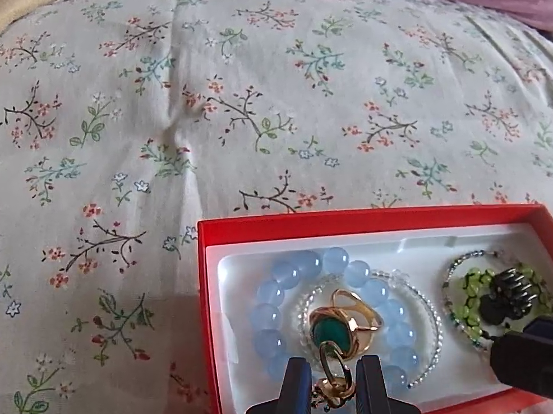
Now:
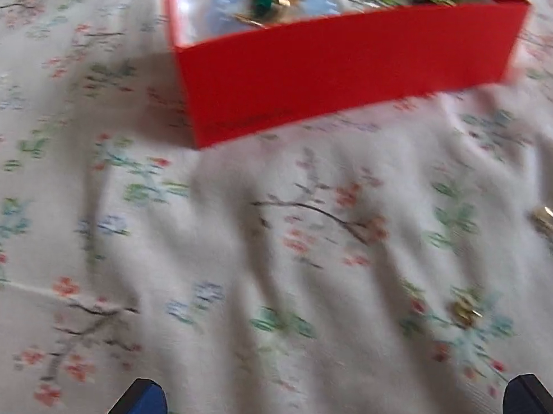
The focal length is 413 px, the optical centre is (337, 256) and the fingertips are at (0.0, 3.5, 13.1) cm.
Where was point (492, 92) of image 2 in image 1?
[546, 413]
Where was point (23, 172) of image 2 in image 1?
out of view
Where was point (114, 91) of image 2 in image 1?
[125, 356]
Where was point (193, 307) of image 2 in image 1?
out of view
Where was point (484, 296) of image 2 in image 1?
out of view
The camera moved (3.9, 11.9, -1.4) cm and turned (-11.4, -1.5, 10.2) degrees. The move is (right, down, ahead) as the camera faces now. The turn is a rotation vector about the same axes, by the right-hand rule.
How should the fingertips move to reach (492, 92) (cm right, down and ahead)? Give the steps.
In image 1: (546, 413)
Lens distortion: too large to triangulate
Estimated depth ≈ 21.1 cm
Right of the camera ≈ 8.8 cm
Down from the camera ≈ -9.4 cm
Offset = (right, down, depth) - fingertips = (8.8, -9.4, 21.1) - (0.0, 3.5, 13.1) = (8.8, -12.9, 8.0) cm
If I closed now, would that point be between the fingertips? no
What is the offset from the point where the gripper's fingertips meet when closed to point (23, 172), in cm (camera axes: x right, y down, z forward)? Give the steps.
In image 1: out of view, so can't triangulate
Estimated depth ≈ 16.2 cm
Right of the camera ≈ -16.0 cm
Down from the camera ≈ -4.3 cm
Offset = (right, down, depth) - fingertips = (-16.0, -4.3, 16.2) - (0.0, 3.5, 13.1) = (-16.0, -7.8, 3.1) cm
If I closed now, would that point be between the fingertips? no
